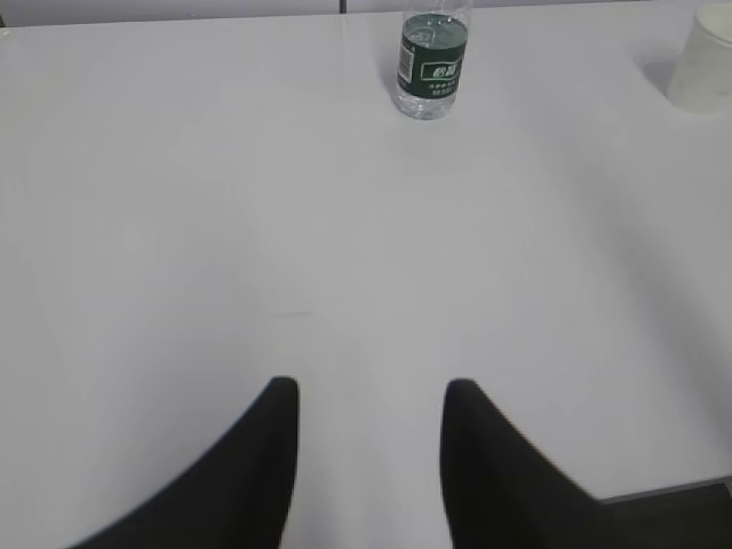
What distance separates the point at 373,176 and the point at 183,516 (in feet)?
1.45

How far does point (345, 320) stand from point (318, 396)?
0.06 metres

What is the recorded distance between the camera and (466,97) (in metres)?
0.58

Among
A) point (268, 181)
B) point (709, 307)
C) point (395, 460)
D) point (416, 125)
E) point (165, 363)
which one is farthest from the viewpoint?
point (416, 125)

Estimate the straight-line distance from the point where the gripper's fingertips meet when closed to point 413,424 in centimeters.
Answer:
24.3

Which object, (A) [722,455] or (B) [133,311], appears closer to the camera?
(A) [722,455]

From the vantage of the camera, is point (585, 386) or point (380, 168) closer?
point (585, 386)

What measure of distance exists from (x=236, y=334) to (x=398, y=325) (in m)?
0.11

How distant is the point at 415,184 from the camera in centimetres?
49.5

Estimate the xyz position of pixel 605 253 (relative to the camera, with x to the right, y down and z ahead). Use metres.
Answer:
(0.190, -0.002, 0.449)

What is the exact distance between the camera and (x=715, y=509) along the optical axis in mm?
328

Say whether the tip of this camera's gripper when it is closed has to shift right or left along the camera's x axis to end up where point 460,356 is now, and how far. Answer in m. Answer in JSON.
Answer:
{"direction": "right", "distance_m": 0.062}

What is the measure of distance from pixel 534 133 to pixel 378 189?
176mm

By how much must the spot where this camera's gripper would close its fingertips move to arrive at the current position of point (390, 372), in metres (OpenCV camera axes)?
(0.014, 0.046, 0.253)

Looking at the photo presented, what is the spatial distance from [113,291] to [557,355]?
1.039ft

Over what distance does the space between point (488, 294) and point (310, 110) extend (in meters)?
0.27

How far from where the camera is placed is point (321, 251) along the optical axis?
1.445 ft

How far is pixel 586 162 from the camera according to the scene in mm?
523

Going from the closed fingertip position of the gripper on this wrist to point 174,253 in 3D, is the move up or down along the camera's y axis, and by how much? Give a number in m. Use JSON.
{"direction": "up", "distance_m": 0.033}

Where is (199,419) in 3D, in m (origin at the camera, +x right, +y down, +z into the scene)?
(-0.103, 0.101, 0.348)

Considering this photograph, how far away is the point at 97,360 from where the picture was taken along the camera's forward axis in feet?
1.22

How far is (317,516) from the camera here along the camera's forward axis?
12.39 inches

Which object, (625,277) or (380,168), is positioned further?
(380,168)

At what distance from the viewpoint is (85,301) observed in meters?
0.40

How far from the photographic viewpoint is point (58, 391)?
1.170 ft

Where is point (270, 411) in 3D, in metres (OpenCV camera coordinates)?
(-0.017, 0.027, 0.099)

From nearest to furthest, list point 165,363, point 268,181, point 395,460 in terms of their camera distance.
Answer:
point 395,460, point 165,363, point 268,181
